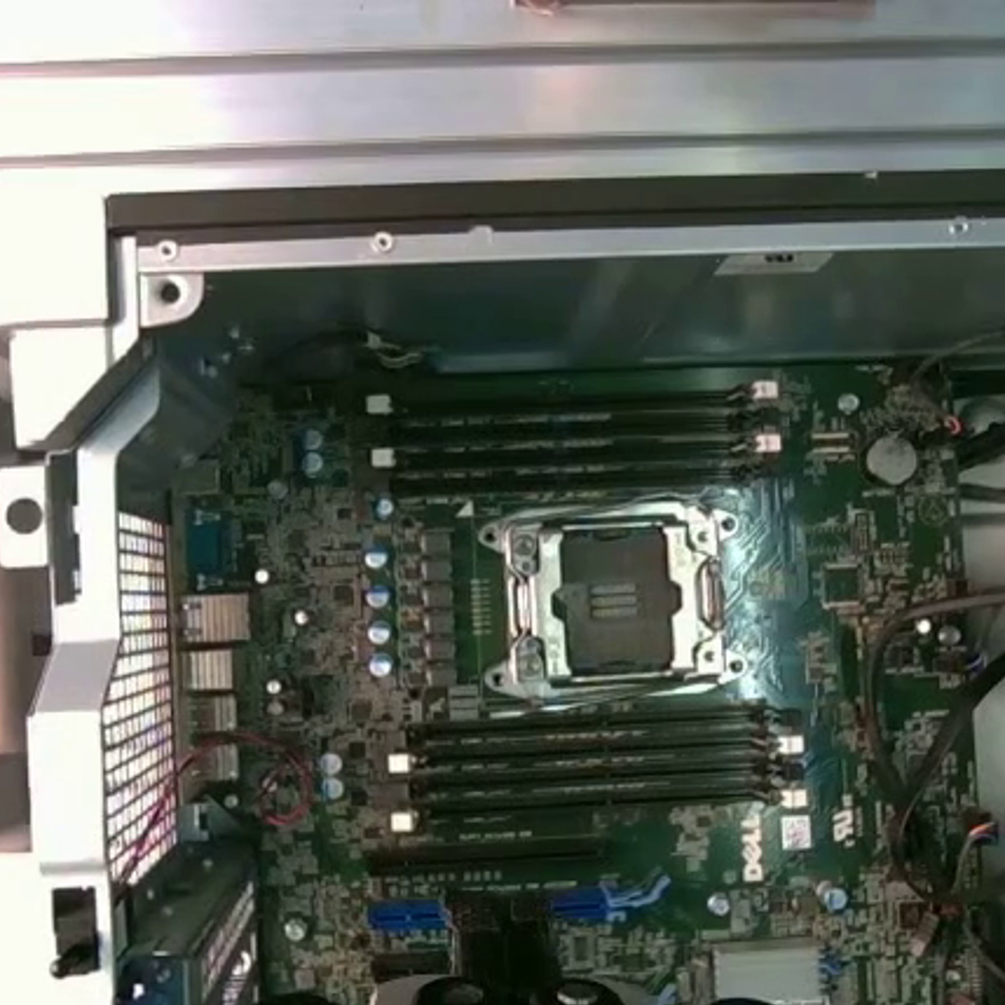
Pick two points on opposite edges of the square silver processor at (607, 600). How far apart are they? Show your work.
Physical size: about 8.3 cm
Edge pixels: (509, 607), (721, 593)
Size in the image = sqrt((721 - 509)^2 + (607 - 593)^2) = 212 px
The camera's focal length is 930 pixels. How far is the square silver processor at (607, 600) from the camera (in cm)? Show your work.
Depth = focal length * physical size / size in the image = 930 * 8.3 / 212 = 36.4 cm
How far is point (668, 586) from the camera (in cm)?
36.1
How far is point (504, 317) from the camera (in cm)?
29.1
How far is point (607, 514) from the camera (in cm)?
36.1
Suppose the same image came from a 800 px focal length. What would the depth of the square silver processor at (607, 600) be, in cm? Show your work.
Depth = focal length * physical size / size in the image = 800 * 8.3 / 212 = 31.3 cm
